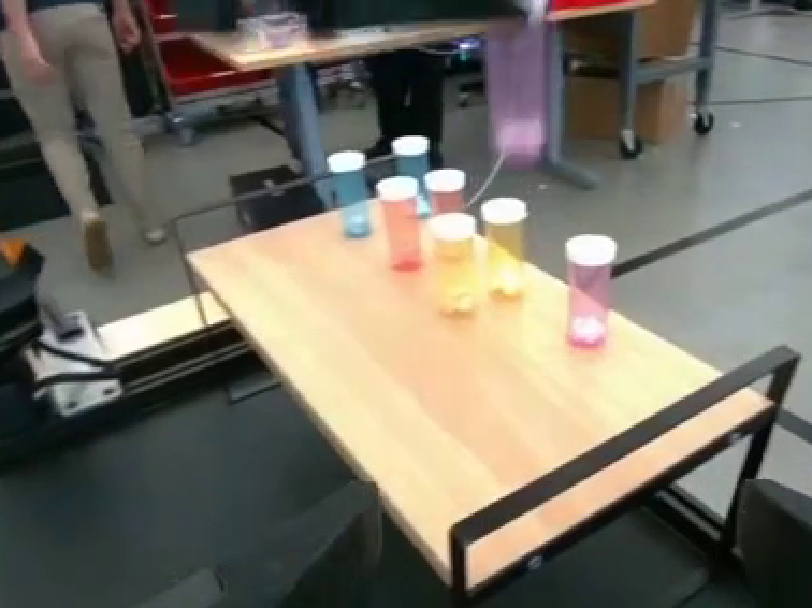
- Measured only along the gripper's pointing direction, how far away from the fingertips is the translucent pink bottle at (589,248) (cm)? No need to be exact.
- approx. 29 cm
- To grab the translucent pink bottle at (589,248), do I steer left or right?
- right
